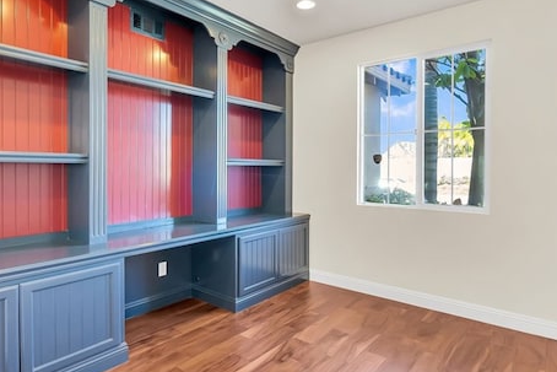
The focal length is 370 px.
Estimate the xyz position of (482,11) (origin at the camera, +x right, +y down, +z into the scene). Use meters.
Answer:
(1.71, -1.47, 3.18)

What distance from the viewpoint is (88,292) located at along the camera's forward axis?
2.24m

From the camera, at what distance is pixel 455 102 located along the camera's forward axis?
11.3 feet

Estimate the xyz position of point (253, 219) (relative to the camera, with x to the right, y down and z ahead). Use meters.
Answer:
(-0.28, 0.35, 3.90)

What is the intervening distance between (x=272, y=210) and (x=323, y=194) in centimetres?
65

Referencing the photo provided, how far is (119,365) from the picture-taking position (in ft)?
7.92

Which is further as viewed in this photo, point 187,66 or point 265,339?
point 187,66

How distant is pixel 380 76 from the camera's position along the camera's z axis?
3847 mm

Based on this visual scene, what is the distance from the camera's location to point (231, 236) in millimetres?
3333

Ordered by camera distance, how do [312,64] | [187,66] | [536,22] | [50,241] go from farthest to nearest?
[312,64] > [187,66] > [536,22] > [50,241]

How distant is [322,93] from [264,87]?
0.74 meters

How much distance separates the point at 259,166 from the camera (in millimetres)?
4411

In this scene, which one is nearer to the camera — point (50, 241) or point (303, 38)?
point (50, 241)

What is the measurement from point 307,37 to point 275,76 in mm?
585

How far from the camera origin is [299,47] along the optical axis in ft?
14.1

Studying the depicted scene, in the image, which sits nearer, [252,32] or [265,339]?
[265,339]

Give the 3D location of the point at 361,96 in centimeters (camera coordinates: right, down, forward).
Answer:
(87, -96, 394)

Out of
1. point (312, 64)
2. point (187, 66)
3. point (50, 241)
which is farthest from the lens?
point (312, 64)

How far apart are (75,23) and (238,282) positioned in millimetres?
2476

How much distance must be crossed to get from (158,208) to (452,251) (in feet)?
8.78

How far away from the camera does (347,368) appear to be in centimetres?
250

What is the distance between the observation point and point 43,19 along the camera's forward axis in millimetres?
2407

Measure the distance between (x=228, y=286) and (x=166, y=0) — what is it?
2.52 m
